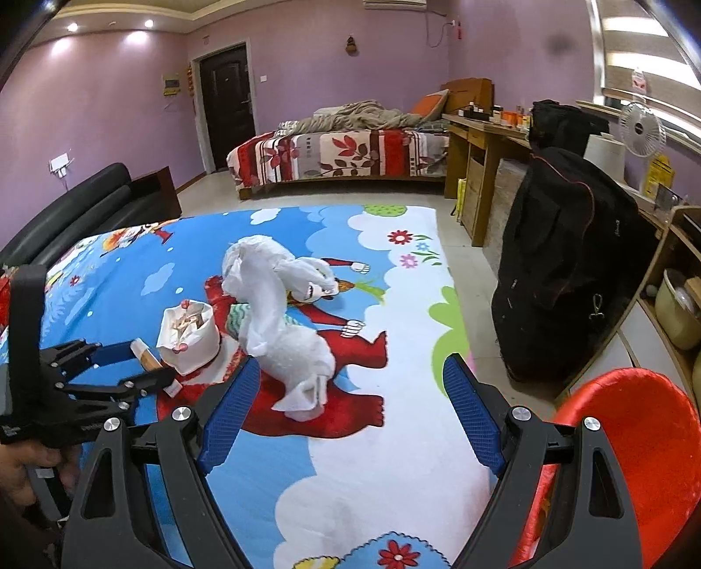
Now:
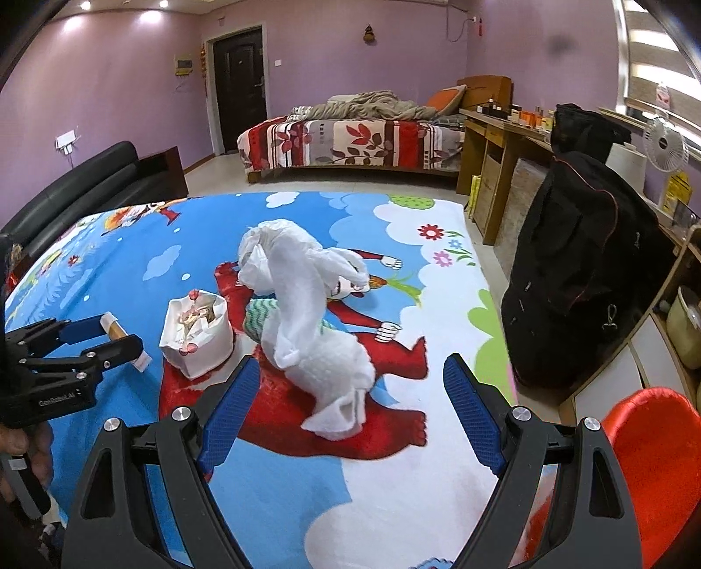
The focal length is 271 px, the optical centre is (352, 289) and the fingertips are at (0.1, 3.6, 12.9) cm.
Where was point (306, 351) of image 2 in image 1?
[273, 343]
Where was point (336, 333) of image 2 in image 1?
[299, 328]
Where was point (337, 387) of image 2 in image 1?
[298, 372]
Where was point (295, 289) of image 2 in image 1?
[262, 292]
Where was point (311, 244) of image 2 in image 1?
[284, 255]
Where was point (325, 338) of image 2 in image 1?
[288, 331]
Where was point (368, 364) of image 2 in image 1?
[328, 354]
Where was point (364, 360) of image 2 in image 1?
[323, 350]
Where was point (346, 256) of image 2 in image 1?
[314, 264]
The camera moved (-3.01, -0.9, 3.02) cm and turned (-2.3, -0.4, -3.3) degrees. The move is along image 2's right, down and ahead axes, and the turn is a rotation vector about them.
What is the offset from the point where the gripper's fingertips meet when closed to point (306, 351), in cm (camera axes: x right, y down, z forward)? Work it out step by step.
In image 1: (273, 343)
Lens distortion: too large to triangulate
Estimated depth ≈ 15.2 cm
Right of the camera ≈ -2.7 cm
Down from the camera ≈ 3.6 cm
Offset = (right, down, depth) - fingertips = (-2.7, 3.6, 15.2) - (0.1, 3.6, 12.9) = (-2.8, 0.0, 2.3) cm
Would the fingertips close on that exact spot? no
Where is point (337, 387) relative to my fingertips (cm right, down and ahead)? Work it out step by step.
In image 1: (298, 372)
Lens distortion: small
Without the rotation = (298, 372) rotated by (2.3, 0.4, 3.3) degrees = (296, 357)
Shift in x = 296 - 337 = -41 px
Pixels from centre = 296 - 352 = -56 px
Depth = (focal length × move right - pixels from centre × move ahead) / shift = (271 × (-3.01) - (-56) × 3.02) / (-41) = (-815.71 - (-169.12)) / (-41) = -646.59 / (-41) = 15.8 cm
Right of the camera ≈ -1.0 cm
Down from the camera ≈ 6.0 cm
Offset = (right, down, depth) - fingertips = (-1.0, 6.0, 15.8) - (0.1, 3.6, 12.9) = (-1.1, 2.4, 2.9) cm
Would the fingertips close on that exact spot? no
